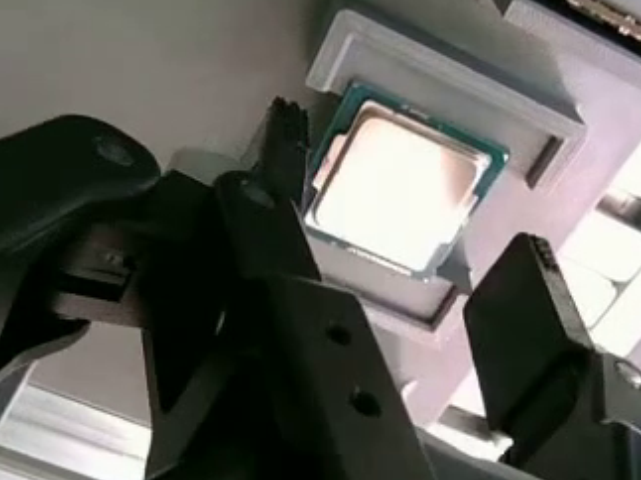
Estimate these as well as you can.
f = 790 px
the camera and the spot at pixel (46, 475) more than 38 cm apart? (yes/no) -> No.
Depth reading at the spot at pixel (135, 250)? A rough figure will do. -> 11 cm.
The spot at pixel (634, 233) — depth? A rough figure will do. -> 20 cm.
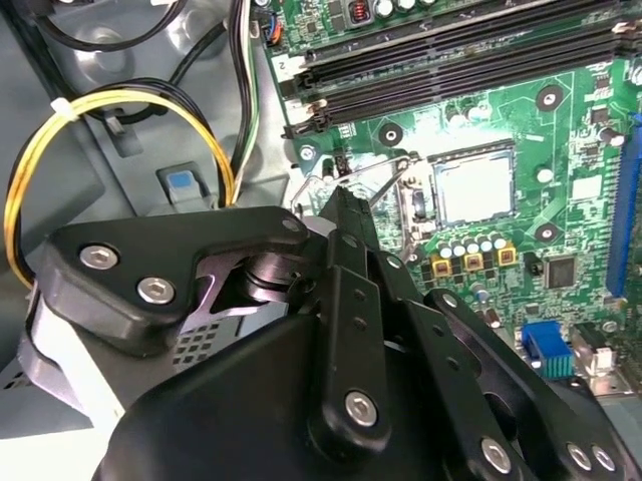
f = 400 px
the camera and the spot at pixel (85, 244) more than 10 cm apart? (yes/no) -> No.
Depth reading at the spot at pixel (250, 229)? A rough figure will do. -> 10 cm.
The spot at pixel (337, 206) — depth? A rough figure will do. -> 15 cm.
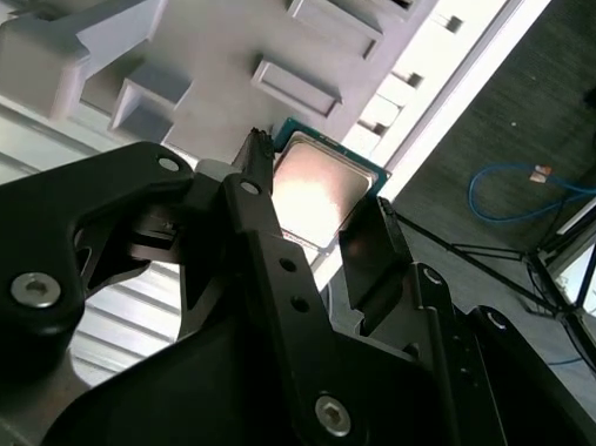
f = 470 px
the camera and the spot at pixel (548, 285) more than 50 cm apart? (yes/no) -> Yes.
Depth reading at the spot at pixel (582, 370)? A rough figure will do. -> 173 cm.
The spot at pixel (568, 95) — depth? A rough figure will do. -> 116 cm.
